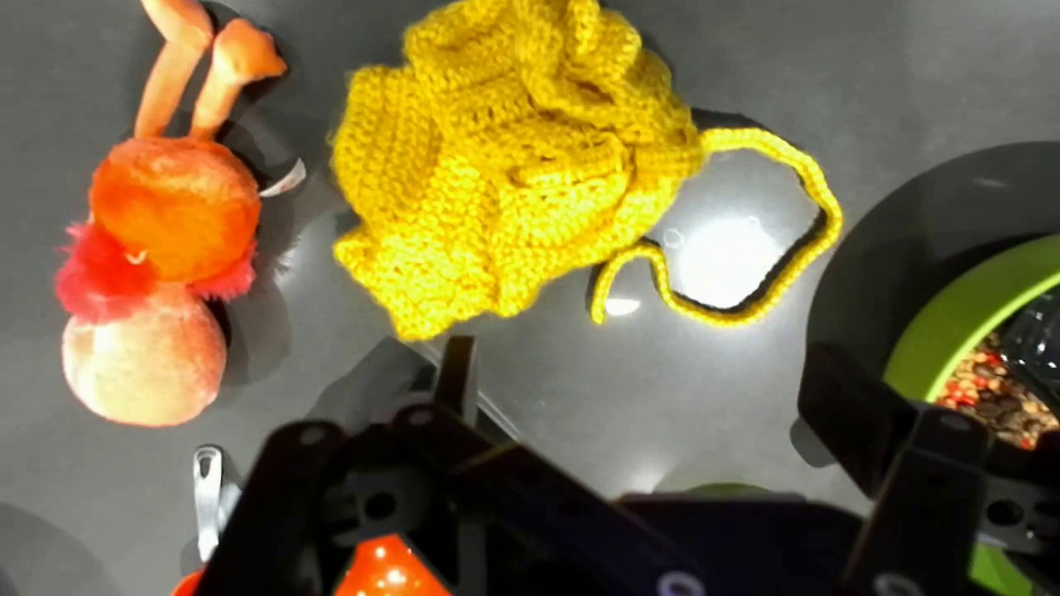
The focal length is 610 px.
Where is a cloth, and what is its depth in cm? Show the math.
Location: (513, 166)
Edges: (336, 176), (803, 152)
Apparent size = sqrt((803 - 336)**2 + (176 - 152)**2) = 468 px
Actual size ~ 23.0 cm
Depth = focal length * actual size / apparent size = 610 * 23.0 / 468 = 30.0 cm
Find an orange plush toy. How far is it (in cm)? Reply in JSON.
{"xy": [170, 208], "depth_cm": 28.1}
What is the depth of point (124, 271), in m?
0.290
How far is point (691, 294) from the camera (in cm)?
34.1
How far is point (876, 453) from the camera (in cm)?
12.9
